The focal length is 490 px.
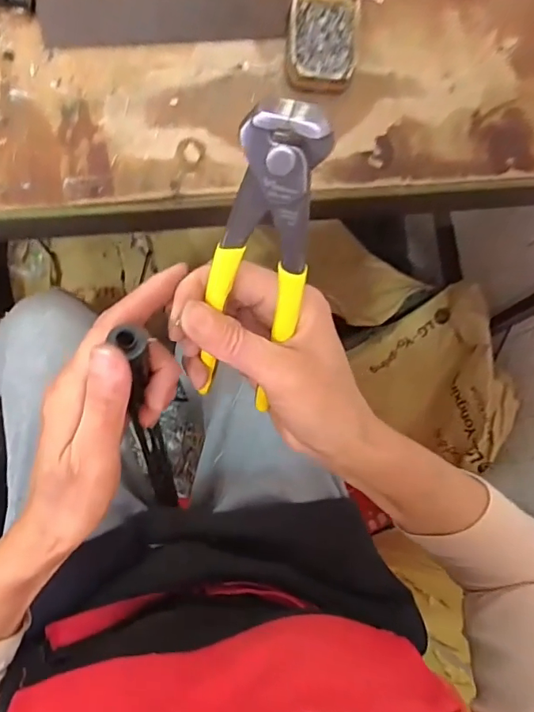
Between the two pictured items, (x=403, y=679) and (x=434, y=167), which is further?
(x=434, y=167)

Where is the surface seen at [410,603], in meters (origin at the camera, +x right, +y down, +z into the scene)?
(0.153, 0.275, 0.526)

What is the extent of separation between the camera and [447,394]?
3.301 feet

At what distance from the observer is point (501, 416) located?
0.931m

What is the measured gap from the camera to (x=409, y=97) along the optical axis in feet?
1.720

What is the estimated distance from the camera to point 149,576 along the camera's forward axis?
445 millimetres

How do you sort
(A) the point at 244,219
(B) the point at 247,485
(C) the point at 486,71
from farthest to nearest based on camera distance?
(C) the point at 486,71 > (B) the point at 247,485 > (A) the point at 244,219

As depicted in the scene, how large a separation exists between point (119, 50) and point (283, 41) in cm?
14.9

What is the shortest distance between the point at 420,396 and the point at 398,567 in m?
0.352

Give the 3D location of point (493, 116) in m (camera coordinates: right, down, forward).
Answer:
(0.194, -0.203, 0.530)

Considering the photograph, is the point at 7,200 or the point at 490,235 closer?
the point at 7,200

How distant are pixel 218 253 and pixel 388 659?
0.771 ft

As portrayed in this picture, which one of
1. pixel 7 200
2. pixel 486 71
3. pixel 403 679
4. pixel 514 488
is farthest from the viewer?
pixel 514 488

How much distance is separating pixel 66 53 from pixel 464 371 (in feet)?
2.600

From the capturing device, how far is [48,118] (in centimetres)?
44.9

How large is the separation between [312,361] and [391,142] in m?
0.326

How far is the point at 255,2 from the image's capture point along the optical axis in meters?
0.504

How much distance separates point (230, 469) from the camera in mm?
499

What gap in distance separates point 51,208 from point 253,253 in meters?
0.483

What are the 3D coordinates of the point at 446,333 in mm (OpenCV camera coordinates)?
(319, -24, 998)

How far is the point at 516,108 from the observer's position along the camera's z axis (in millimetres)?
534

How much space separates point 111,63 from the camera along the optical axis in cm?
48.0

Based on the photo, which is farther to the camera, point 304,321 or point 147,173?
point 147,173
